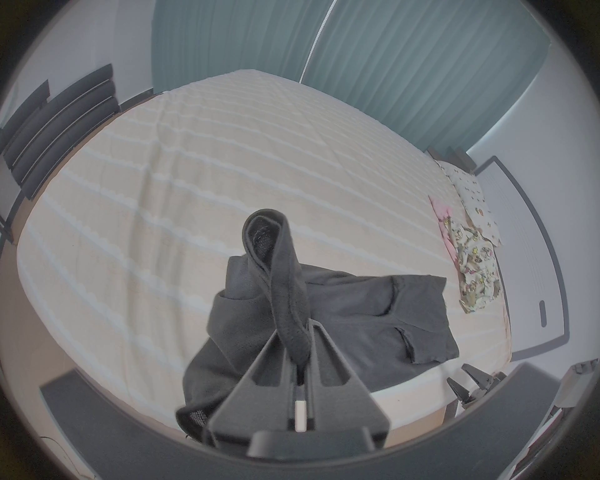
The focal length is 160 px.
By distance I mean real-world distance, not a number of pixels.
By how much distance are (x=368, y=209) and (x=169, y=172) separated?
406mm

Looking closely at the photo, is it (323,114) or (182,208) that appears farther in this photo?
(323,114)

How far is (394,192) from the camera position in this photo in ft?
1.447

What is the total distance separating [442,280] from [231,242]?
0.435 metres

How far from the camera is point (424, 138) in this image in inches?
44.98

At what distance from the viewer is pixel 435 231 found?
442 mm

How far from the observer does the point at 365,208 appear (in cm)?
34.6

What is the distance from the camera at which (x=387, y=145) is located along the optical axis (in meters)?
0.660

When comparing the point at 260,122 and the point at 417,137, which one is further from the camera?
the point at 417,137

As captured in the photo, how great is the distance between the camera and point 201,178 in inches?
9.43

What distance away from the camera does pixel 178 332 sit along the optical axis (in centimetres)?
14.2

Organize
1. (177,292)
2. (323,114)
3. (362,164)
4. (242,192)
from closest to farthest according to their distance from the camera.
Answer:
(177,292) → (242,192) → (362,164) → (323,114)

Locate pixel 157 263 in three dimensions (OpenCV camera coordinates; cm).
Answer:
(-18.1, 3.0, 16.4)

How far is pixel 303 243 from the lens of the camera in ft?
0.827

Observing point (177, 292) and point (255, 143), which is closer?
point (177, 292)

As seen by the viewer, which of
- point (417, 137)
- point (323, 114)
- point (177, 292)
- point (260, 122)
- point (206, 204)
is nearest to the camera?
point (177, 292)

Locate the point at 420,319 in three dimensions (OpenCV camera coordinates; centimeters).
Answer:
(21.0, 13.8, 22.4)

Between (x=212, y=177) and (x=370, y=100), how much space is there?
1.479 meters

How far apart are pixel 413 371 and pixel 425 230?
388 mm

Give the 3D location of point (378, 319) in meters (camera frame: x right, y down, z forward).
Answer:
(0.115, 0.115, 0.207)

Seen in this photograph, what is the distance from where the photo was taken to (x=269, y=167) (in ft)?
0.994

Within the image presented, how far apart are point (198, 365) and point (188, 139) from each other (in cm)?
40.1

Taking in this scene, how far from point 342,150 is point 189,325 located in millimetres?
538
